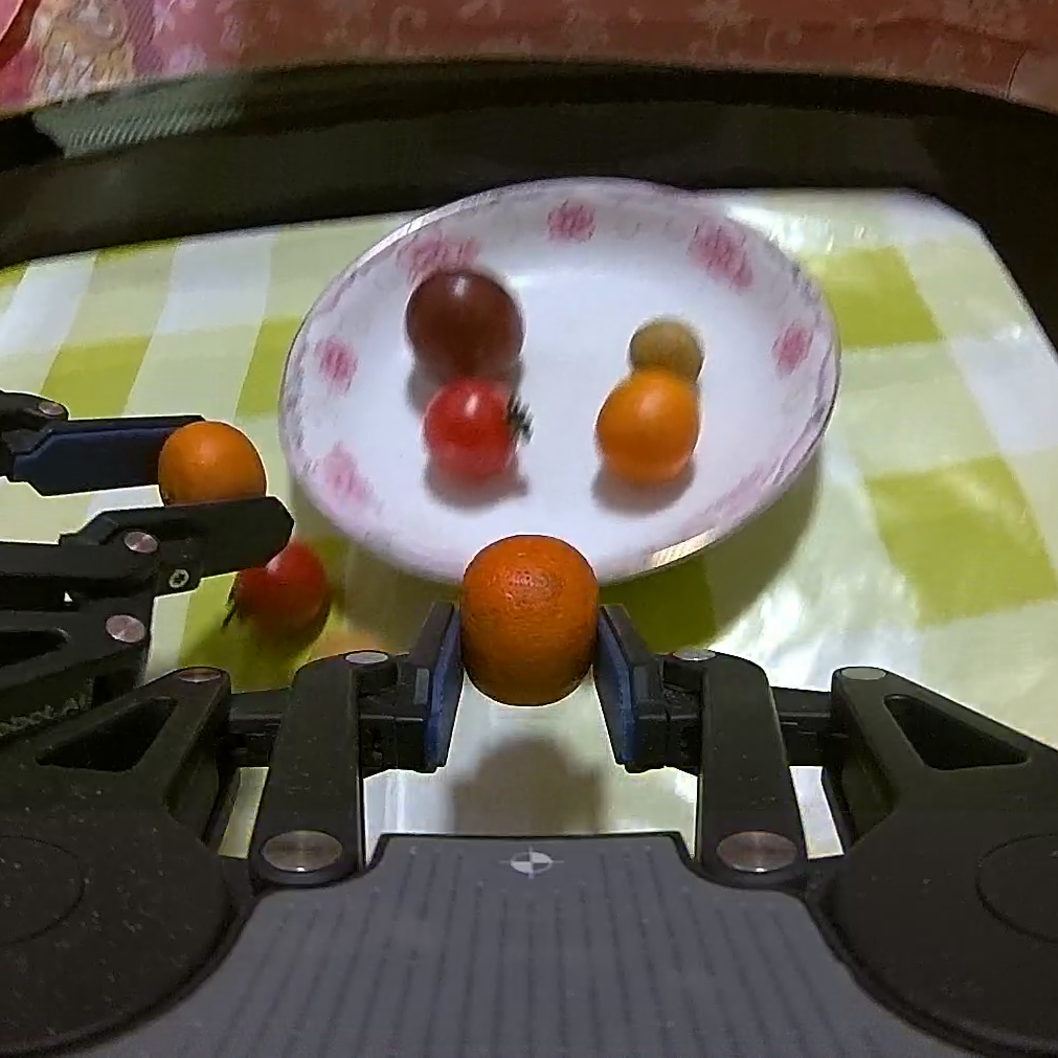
Prompt: Packing a shelf left to right in the order shown in the photo, does the red tomato at (468, 427) go in after or before the small brown-green fruit at (666, 347)?
Response: before

Prompt: After mirroring the image horizontally, which of the two has the larger x coordinate, the dark red fruit at (465, 322) or the small brown-green fruit at (666, 347)?
Response: the dark red fruit

